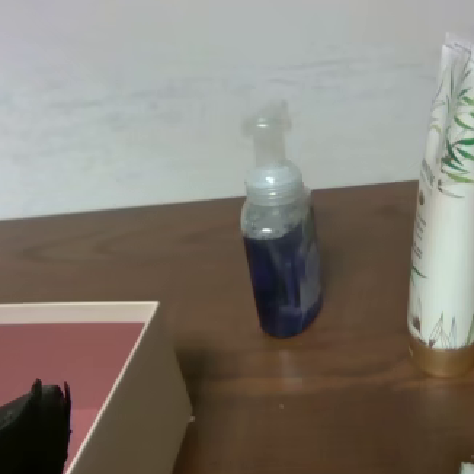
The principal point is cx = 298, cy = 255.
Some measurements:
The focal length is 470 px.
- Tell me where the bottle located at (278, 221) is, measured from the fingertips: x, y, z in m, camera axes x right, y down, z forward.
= [-0.013, -0.058, 0.231]
